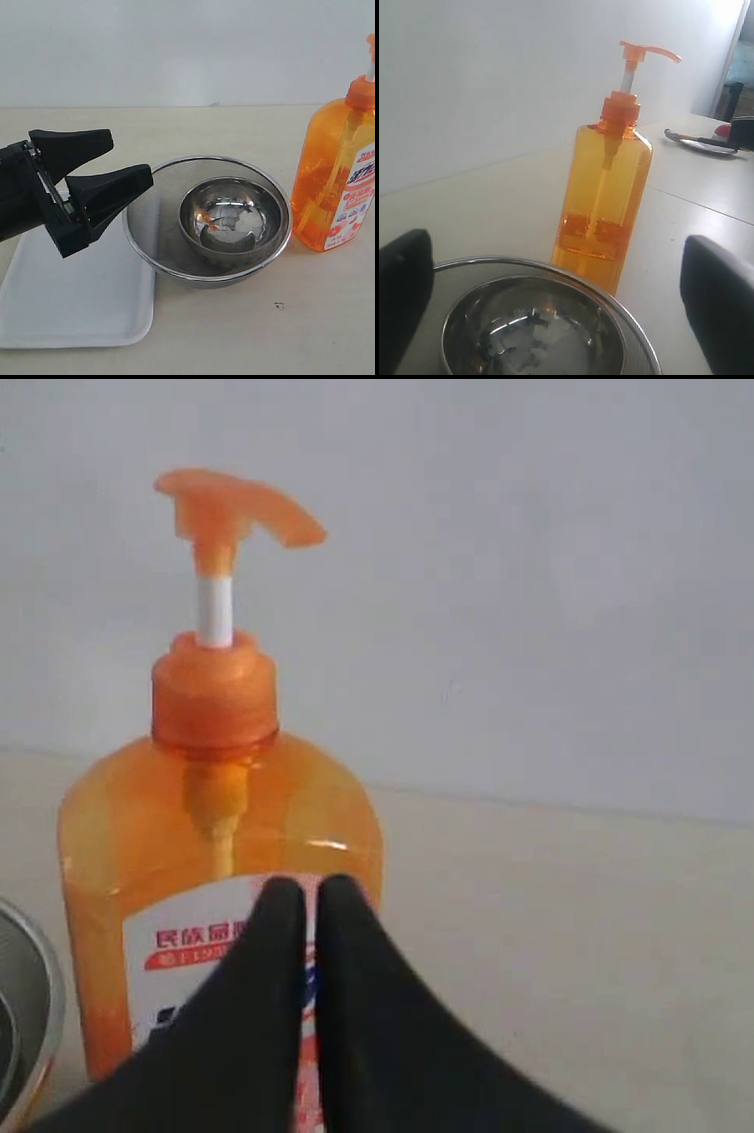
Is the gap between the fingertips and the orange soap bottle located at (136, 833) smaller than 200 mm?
yes
